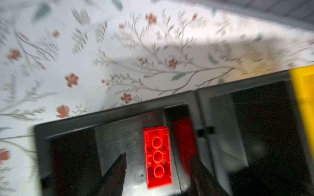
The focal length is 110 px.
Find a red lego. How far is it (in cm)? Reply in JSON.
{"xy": [158, 157], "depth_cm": 13.7}
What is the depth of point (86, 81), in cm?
15.0
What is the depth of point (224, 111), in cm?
18.7
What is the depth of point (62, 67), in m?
0.146
